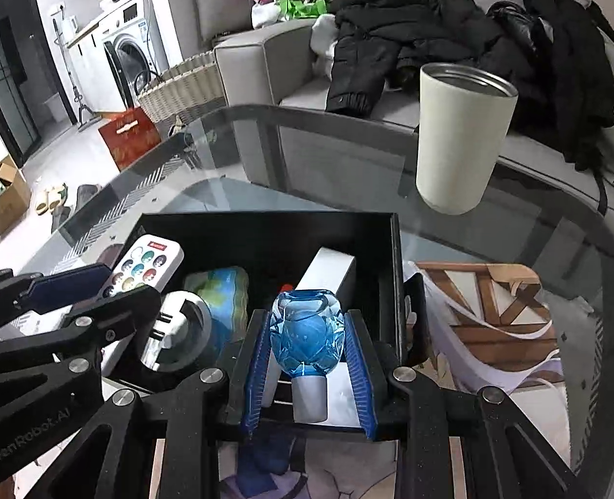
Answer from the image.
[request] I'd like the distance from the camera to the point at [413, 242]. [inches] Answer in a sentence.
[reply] The depth of the point at [413, 242] is 10 inches.
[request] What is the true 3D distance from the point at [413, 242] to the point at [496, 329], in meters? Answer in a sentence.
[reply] In the real scene, the point at [413, 242] and the point at [496, 329] are separated by 0.11 meters, point to point.
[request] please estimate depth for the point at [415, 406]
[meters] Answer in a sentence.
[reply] The distance between the lens and the point at [415, 406] is 0.06 meters.
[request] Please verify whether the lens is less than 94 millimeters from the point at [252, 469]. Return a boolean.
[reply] false
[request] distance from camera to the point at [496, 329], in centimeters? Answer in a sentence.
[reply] Along the camera's viewing axis, the point at [496, 329] is 18 centimeters out.
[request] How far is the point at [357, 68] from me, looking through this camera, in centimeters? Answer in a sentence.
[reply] In camera coordinates, the point at [357, 68] has a depth of 61 centimeters.
